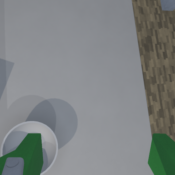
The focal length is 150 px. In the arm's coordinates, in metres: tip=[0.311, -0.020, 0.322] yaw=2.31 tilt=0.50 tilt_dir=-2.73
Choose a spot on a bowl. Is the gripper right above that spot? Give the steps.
Bowl: pixel (32, 127)
Spot straight below the gripper: (63, 121)
Offset right in the image ≈ -0.059 m
Offset up in the image ≈ -0.010 m
Image right, in the arm's axes = (cos(yaw), sin(yaw)) = (cos(2.31), sin(2.31)) = (-0.674, 0.739)
Image up, in the arm's axes = (-sin(yaw), cos(yaw)) = (-0.739, -0.674)
Move = offset right × image right + offset up × image up = -0.059 × (-0.674, 0.739) + (-0.010) × (-0.739, -0.674) = (0.047, -0.037) m
New position = tip + move = (0.311, -0.020) + (0.047, -0.037) = (0.358, -0.057) m
Length of the move = √(0.047² + (-0.037)²) = 0.060 m
Lined up (within 0.02 m)? 0.060 ≥ 0.02, so no
